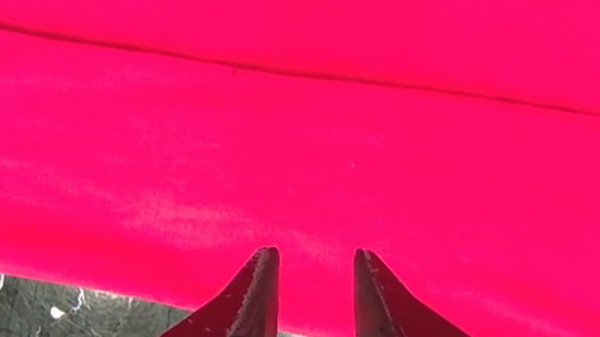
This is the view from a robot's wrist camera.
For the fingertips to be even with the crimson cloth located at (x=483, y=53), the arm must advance 10.2 cm.
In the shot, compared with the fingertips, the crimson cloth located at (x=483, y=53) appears higher.
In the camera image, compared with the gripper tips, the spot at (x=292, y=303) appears lower.
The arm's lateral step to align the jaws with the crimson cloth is 6.4 cm right.
